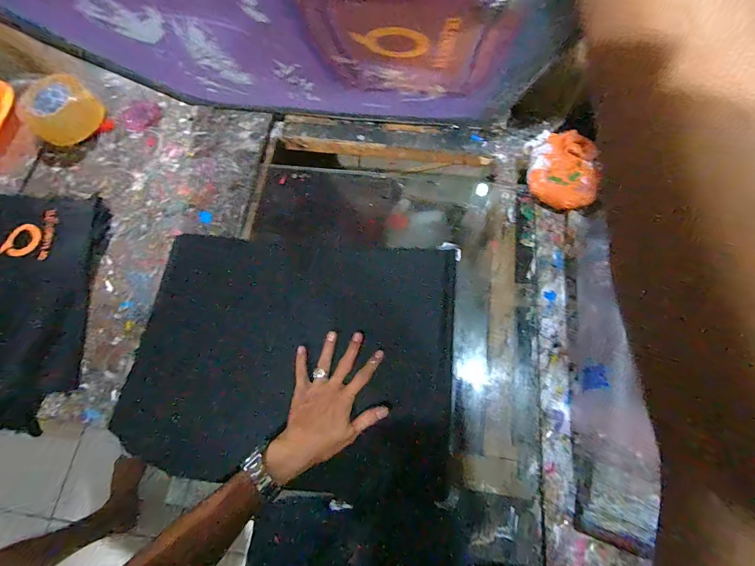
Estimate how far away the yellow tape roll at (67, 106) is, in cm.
65.5
